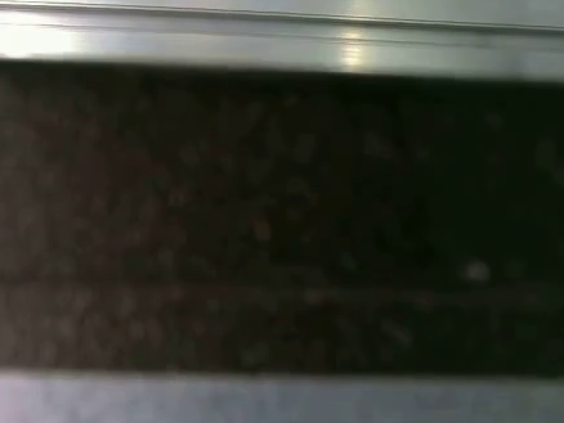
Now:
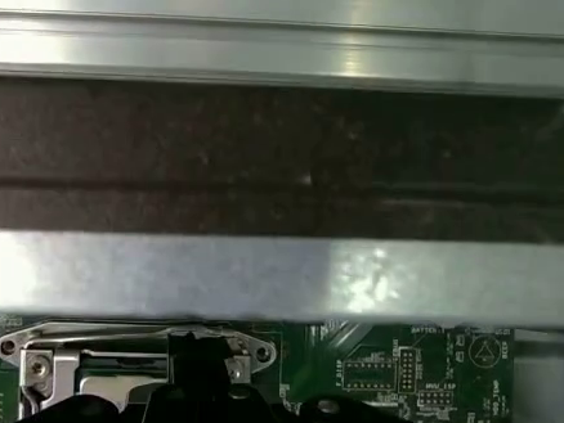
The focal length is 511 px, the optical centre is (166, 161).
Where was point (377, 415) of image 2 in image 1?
on the gripper
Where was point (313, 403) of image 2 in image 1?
on the gripper
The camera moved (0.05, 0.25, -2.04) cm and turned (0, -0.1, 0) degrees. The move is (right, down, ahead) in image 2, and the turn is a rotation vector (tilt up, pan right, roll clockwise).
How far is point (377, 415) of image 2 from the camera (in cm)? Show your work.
Same point in image 1: it moves with the camera, so can't triangulate
Estimated depth ≈ 10.2 cm
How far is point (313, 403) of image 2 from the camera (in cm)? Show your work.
Same point in image 1: it moves with the camera, so can't triangulate
Estimated depth ≈ 10.9 cm
